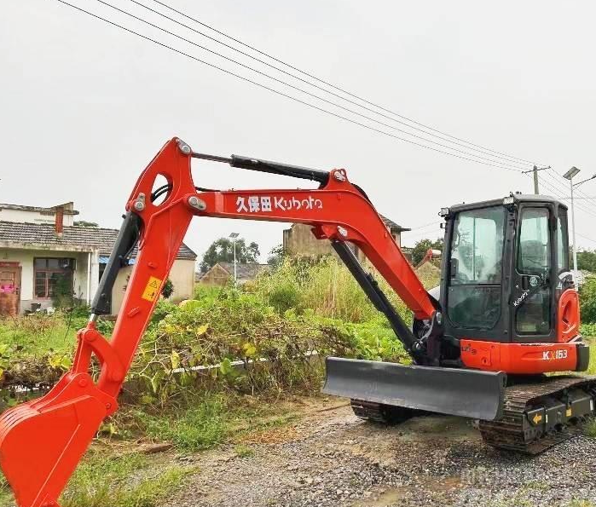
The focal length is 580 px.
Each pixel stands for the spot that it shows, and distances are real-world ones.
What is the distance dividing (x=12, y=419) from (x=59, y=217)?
22.8 metres

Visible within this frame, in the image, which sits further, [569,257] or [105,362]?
[569,257]

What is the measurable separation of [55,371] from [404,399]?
137 inches

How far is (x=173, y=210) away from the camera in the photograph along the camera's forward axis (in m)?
4.25

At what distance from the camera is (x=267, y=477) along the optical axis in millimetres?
4863

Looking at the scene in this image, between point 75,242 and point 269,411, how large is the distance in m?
19.6

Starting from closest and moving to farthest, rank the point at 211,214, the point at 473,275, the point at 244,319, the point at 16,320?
the point at 211,214 < the point at 473,275 < the point at 244,319 < the point at 16,320

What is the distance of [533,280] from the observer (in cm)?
557

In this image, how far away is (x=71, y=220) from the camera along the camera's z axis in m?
26.4

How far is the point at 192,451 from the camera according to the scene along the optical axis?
18.4 ft

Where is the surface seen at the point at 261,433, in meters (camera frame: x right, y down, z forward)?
(-0.39, 1.91, 6.20)

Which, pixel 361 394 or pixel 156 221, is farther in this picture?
pixel 361 394

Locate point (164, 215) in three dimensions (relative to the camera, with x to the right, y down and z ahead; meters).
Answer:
(-0.96, -0.28, 4.21)

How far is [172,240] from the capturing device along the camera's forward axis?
424cm

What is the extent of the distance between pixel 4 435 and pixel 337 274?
10601 mm

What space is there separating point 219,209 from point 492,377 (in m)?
2.63

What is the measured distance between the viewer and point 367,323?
39.3 ft

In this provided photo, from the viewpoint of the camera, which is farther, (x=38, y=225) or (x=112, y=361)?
(x=38, y=225)

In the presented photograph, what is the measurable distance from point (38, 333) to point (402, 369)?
9038mm

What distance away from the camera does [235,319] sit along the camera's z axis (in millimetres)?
7706

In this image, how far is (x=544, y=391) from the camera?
17.6 feet

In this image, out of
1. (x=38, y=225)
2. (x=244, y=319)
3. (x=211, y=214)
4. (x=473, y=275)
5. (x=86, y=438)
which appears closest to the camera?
(x=86, y=438)

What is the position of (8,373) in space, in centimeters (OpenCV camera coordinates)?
(-280, 116, 567)
